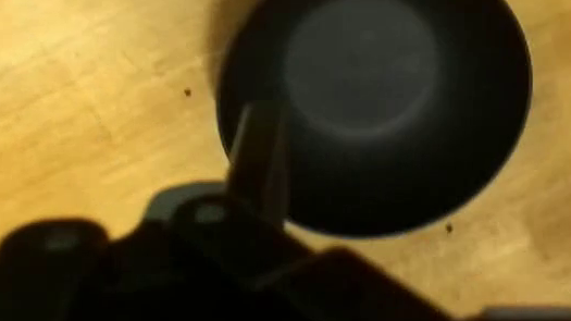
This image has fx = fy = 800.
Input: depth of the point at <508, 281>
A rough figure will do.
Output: 56 cm
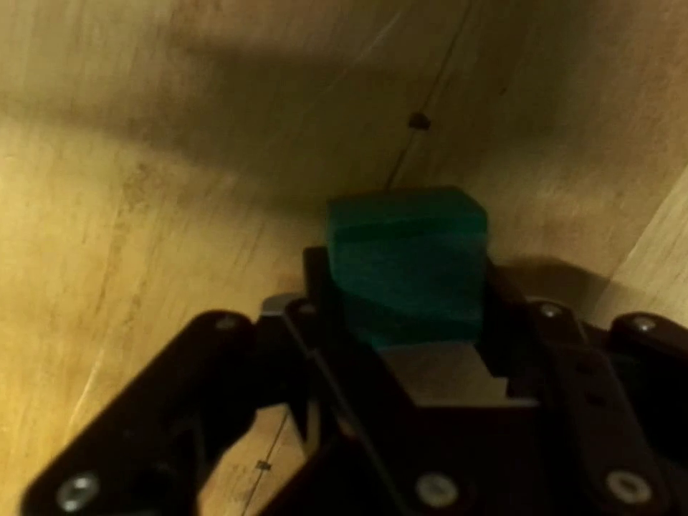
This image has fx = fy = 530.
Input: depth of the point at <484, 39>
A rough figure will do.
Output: 16 cm
